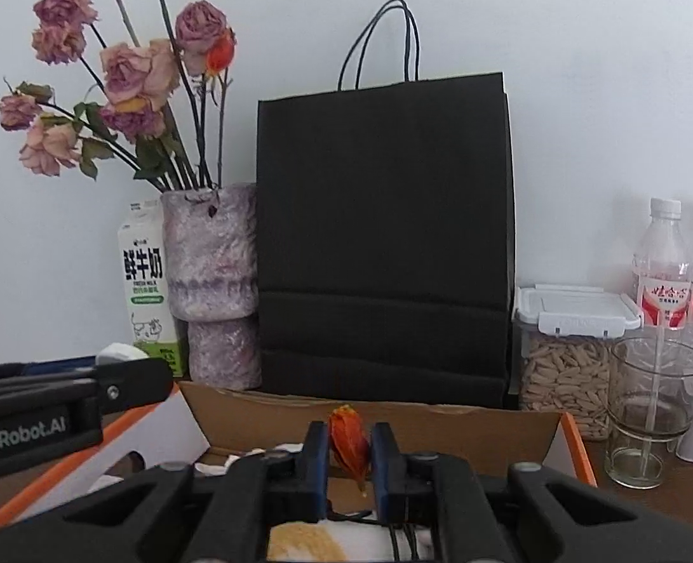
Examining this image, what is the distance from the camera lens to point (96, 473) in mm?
285

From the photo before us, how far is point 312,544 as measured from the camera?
0.22 m

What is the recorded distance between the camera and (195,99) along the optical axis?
44.4cm

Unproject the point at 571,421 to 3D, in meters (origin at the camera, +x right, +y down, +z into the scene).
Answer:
(0.159, 0.097, 0.296)

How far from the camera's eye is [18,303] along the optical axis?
90.7cm

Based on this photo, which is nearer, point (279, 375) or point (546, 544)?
point (546, 544)

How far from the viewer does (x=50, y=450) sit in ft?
0.33

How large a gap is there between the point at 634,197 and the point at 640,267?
0.08 metres

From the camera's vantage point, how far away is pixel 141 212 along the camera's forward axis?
22.90 inches

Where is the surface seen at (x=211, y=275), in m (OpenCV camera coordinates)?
(-0.147, -0.008, 0.502)

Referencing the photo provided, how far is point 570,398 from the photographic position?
38.7 cm

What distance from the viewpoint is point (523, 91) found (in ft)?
1.49

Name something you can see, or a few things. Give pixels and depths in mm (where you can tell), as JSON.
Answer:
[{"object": "seed jar", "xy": [570, 352], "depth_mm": 381}, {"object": "box", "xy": [411, 422], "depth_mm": 345}, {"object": "glass", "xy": [653, 409]}]

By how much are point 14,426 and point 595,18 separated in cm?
57.1

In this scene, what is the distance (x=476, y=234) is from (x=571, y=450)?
7.62 inches

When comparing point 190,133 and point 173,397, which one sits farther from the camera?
point 190,133

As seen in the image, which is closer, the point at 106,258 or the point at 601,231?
the point at 601,231
